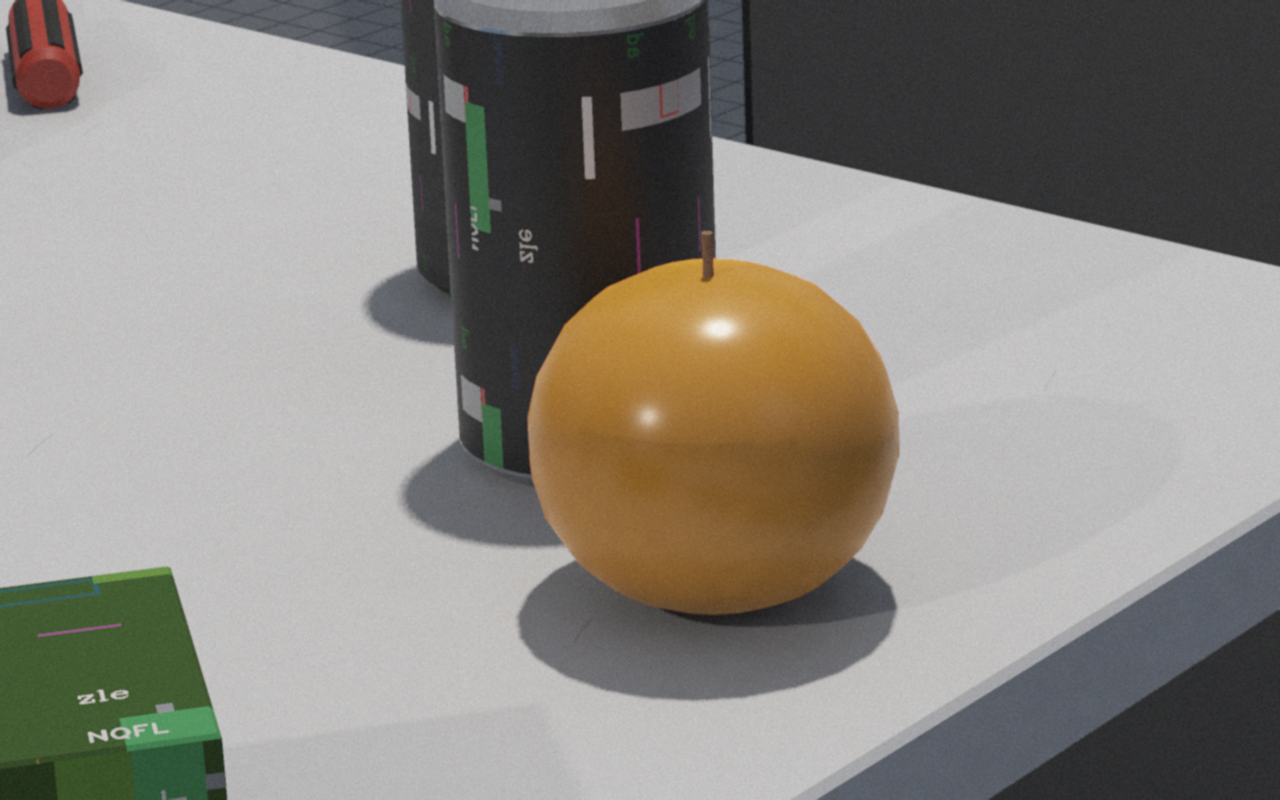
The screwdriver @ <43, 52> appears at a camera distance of 123.6 cm.
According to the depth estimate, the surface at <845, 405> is 84.4 cm from the camera.
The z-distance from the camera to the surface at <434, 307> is 106.6 cm.
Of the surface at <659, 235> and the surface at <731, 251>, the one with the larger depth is the surface at <731, 251>.
